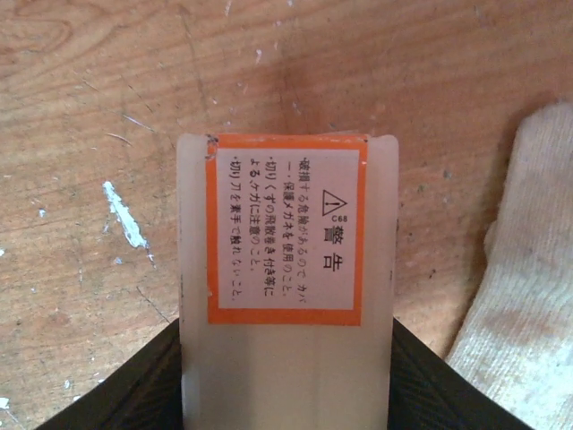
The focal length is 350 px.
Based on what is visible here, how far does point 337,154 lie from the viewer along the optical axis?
0.073m

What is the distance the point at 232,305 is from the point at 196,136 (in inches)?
1.43

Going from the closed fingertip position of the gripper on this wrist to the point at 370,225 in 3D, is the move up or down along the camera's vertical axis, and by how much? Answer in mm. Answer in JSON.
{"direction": "up", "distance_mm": 30}

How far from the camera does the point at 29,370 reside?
132 millimetres

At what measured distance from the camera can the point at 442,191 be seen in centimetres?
12.2

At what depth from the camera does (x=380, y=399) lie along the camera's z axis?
6.3cm

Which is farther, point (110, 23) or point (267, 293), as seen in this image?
point (110, 23)

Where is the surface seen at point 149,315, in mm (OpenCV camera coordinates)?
(-50, 38, 129)

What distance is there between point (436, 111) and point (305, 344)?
0.303ft

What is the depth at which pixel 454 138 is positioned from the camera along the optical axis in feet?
0.397

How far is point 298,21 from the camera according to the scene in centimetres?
12.0

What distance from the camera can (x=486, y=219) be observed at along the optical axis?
12.2 cm

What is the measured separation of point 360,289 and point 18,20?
0.149 metres

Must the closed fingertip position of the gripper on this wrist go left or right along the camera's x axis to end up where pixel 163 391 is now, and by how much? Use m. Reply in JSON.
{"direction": "left", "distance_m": 0.021}

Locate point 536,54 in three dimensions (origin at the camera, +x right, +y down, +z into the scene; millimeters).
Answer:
(87, -54, 118)

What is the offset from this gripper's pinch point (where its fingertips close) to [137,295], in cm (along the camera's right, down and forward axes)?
(-5.5, -0.2, 3.3)

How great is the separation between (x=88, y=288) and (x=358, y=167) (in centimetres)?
11.2

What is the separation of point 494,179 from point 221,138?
0.327 feet

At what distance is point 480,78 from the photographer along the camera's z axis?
11.9 centimetres

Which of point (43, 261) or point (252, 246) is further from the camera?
point (43, 261)

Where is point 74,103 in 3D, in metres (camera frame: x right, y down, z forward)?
(-0.076, -0.040, 0.125)

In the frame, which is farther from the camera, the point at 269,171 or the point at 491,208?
the point at 491,208

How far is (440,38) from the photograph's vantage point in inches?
4.67

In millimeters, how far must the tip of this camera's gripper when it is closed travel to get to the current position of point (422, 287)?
57
